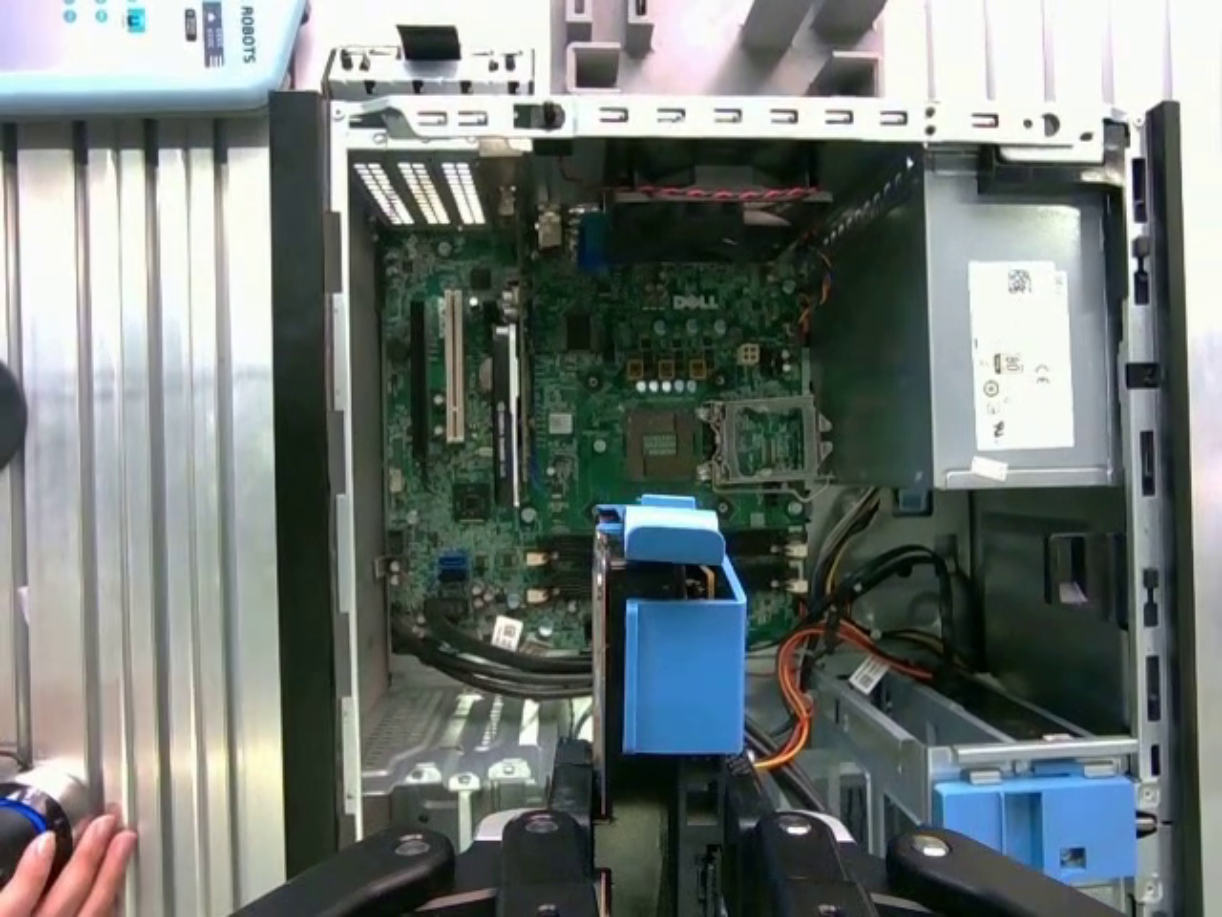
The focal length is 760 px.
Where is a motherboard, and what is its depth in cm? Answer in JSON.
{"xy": [558, 386], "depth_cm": 44.0}
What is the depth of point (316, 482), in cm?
27.7
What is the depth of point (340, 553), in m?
0.283
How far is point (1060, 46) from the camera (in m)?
0.479
